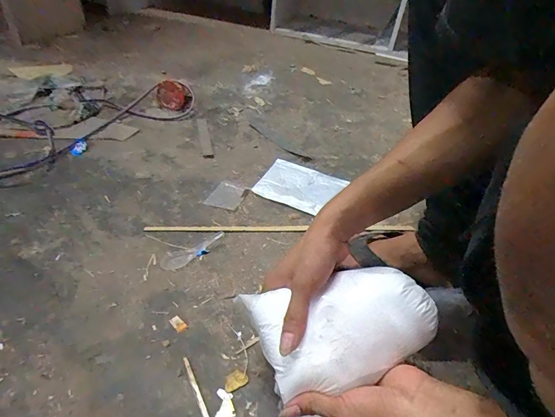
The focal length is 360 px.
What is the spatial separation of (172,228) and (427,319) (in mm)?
404

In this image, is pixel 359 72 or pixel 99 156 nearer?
pixel 99 156

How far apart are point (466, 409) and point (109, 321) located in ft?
1.299

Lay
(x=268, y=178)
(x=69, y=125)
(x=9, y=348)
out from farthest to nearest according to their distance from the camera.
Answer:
(x=69, y=125) > (x=268, y=178) > (x=9, y=348)

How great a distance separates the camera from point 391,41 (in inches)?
56.15

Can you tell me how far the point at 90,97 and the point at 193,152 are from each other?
379 millimetres

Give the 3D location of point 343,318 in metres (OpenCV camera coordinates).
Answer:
(0.062, 0.104, 0.337)

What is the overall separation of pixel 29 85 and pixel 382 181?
103.9 centimetres

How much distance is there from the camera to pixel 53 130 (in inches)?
31.40

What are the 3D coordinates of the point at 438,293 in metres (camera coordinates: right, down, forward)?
(0.182, 0.096, 0.407)

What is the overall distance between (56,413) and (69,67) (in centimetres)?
103.5

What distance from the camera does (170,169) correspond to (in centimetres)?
71.6

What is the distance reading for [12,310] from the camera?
45.0 cm

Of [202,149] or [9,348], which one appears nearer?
[9,348]

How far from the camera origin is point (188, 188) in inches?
26.48

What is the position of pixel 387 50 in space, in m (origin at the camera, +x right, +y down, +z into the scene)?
(0.436, -0.627, 1.424)

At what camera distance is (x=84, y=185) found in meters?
0.666

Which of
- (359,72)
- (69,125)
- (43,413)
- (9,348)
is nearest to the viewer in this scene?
(43,413)

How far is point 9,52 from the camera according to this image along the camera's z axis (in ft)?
4.320

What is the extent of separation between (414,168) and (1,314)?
1.683 ft

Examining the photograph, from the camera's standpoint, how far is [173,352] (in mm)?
422

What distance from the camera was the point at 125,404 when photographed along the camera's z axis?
0.378 meters

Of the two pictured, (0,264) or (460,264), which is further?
(0,264)
